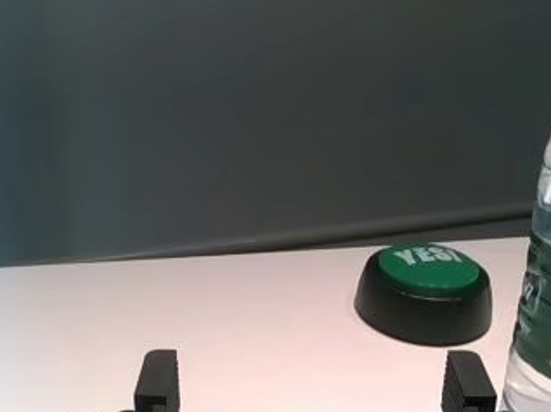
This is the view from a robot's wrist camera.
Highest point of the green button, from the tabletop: 4 centimetres
